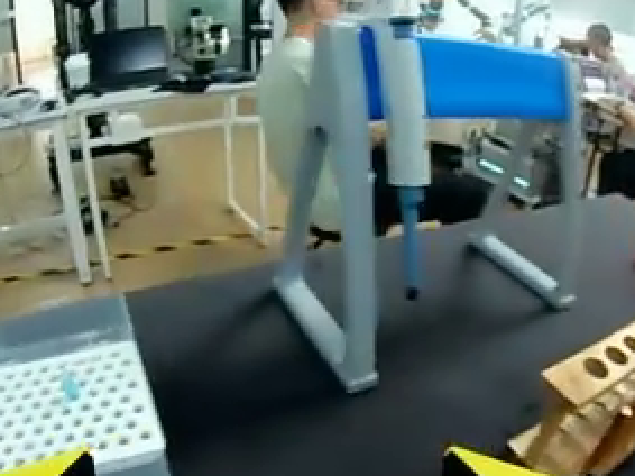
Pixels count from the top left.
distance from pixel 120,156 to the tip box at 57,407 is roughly 11.0 feet
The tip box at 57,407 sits 0.8 feet from the camera.
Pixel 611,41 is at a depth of 8.3 feet.
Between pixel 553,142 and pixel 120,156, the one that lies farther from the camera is pixel 120,156.
